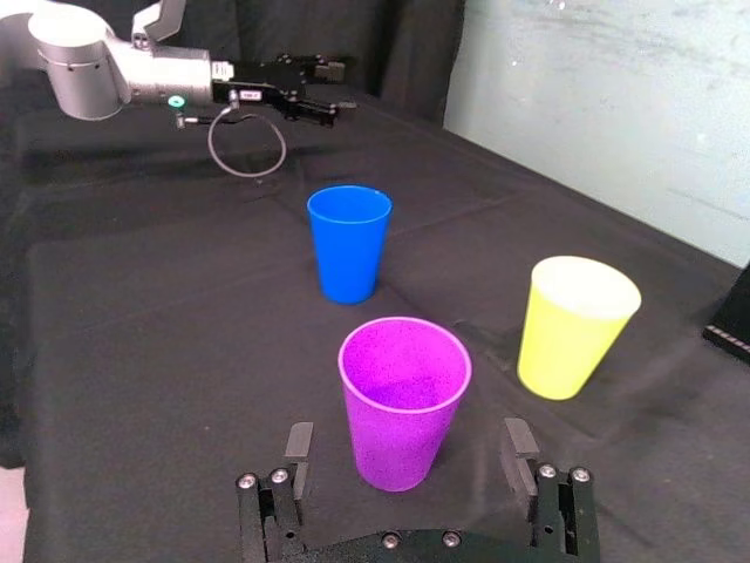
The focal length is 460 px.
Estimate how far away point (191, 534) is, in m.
0.230
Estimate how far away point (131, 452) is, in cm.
26.4
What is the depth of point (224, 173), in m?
0.580
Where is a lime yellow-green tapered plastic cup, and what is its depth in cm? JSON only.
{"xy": [566, 343], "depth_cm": 27.7}
